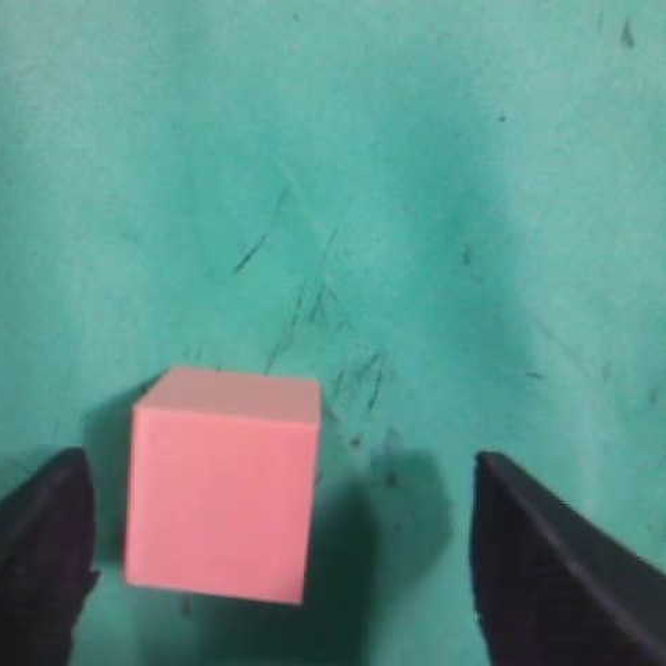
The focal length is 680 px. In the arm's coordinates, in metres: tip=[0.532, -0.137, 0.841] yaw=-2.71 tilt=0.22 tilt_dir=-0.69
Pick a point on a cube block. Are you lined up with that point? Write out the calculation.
Cube block: at (225, 484)
Spot straight below the gripper: (278, 450)
Offset right in the image ≈ -0.008 m
Offset up in the image ≈ -0.004 m
Image right, in the arm's axes = (cos(yaw), sin(yaw)) = (cos(-2.71), sin(-2.71)) = (-0.908, -0.418)
Image up, in the arm's axes = (-sin(yaw), cos(yaw)) = (0.418, -0.908)
Move = offset right · image right + offset up · image up = -0.008 · (-0.908, -0.418) + (-0.004) · (0.418, -0.908) = (0.006, 0.007) m
Target = tip + move = (0.532, -0.137) + (0.006, 0.007) = (0.538, -0.130) m
Length of the move = √(0.006² + 0.007²) = 0.009 m
Lined up (within 0.02 m)? 0.009 < 0.02, so yes
